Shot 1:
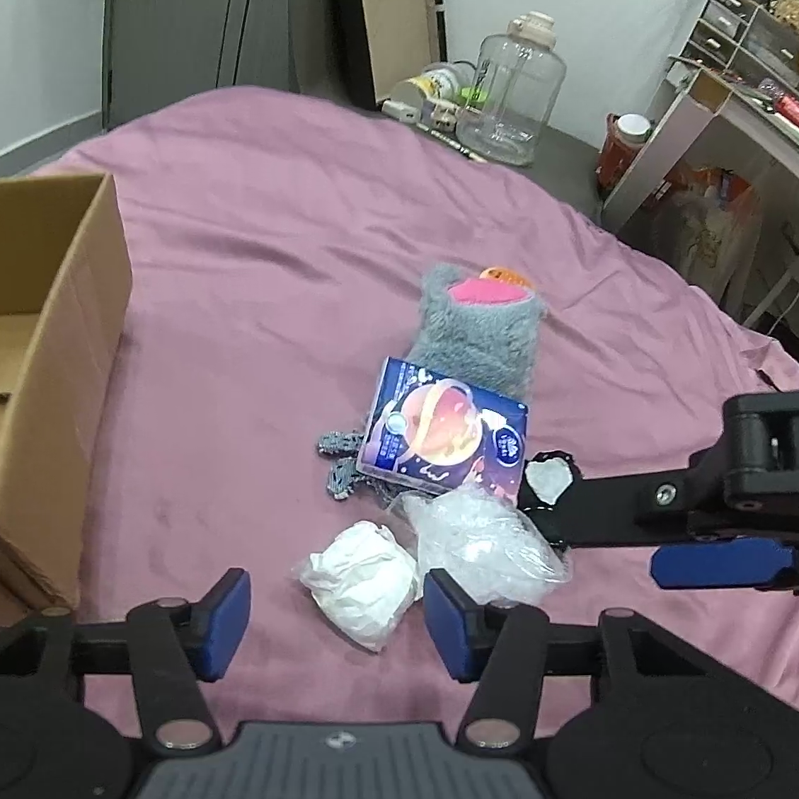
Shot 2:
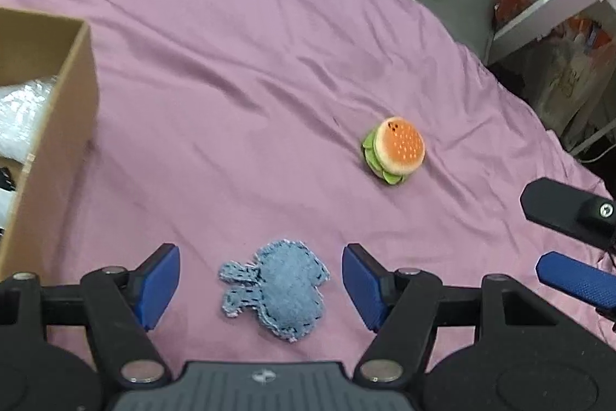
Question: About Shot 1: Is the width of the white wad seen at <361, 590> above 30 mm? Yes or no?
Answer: Yes

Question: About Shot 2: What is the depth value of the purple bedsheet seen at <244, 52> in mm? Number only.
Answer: 362

